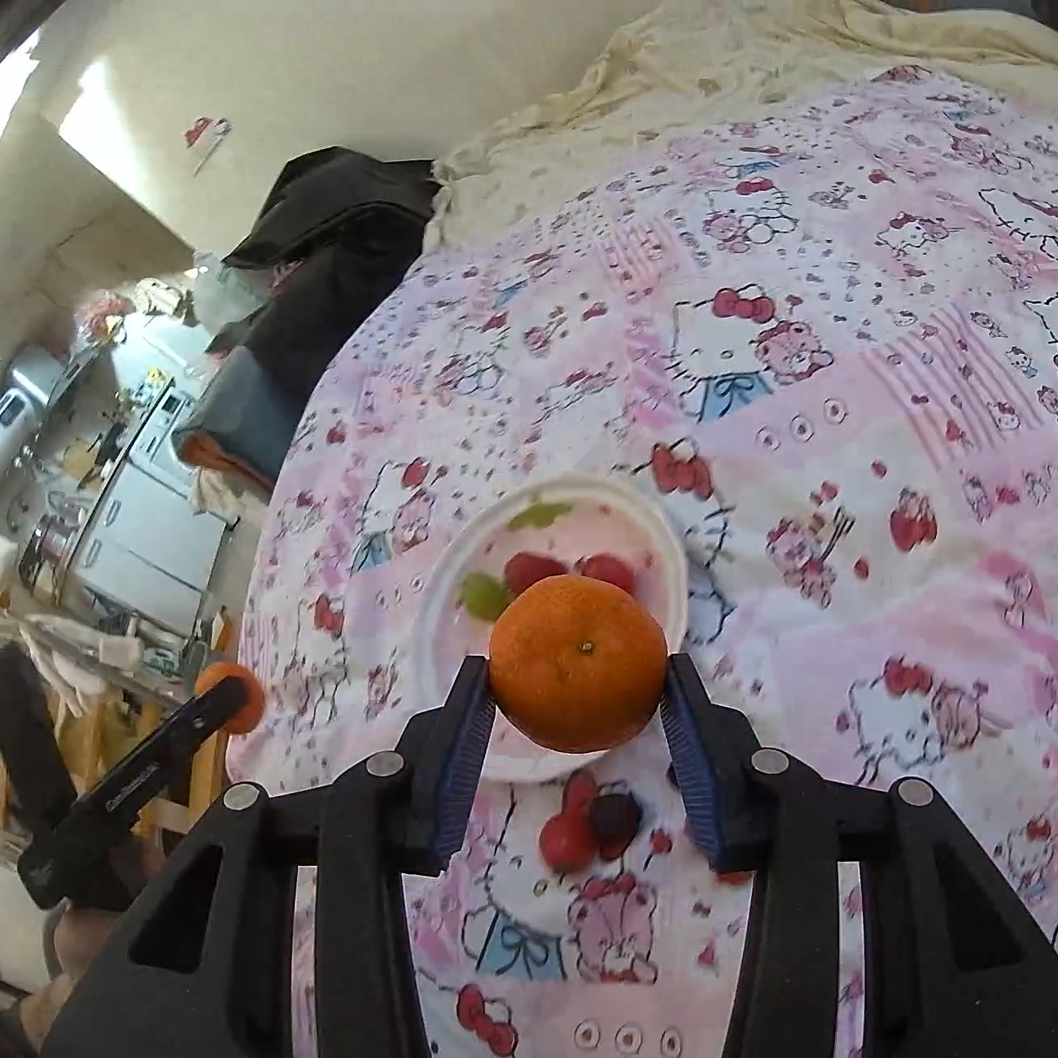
- the small orange at x=577, y=655 width estimate: 4.3 centimeters
- farthest of the small orange at x=577, y=655 and the white plate: The white plate
- real distance the patterned cloth at x=920, y=365 to the small orange at x=577, y=655: 26.1 centimeters
